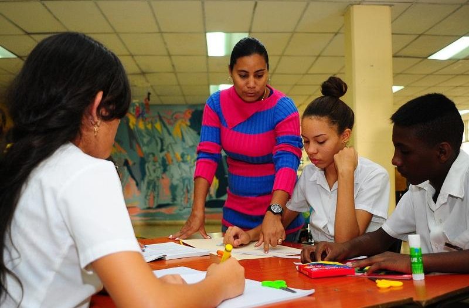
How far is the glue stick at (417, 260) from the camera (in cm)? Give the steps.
Opposite edges: (413, 234), (418, 280)
True size across the line of sight ≈ 11.2 cm
Size in pixels = √((418 - 413)² + (280 - 234)²) = 46 px
Focal length ≈ 400 px
Depth = focal length × true size / size in pixels = 400 × 11.2 / 46 = 97.4 cm
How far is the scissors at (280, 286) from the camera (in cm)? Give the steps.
Opposite edges: (261, 283), (296, 291)
True size across the line of sight ≈ 8.3 cm
Size in pixels = √((296 - 261)² + (291 - 283)²) = 36 px
Depth = focal length × true size / size in pixels = 400 × 8.3 / 36 = 92.2 cm
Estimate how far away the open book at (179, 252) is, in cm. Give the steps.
Opposite edges: (144, 257), (207, 250)
True size across the line of sight ≈ 22.5 cm
Size in pixels = √((207 - 144)² + (257 - 250)²) = 63 px
Depth = focal length × true size / size in pixels = 400 × 22.5 / 63 = 142.9 cm
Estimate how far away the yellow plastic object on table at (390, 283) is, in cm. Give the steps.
Opposite edges: (376, 283), (403, 283)
True size across the line of sight ≈ 6.1 cm
Size in pixels = 403 - 376 = 27 px
Depth = focal length × true size / size in pixels = 400 × 6.1 / 27 = 90.4 cm
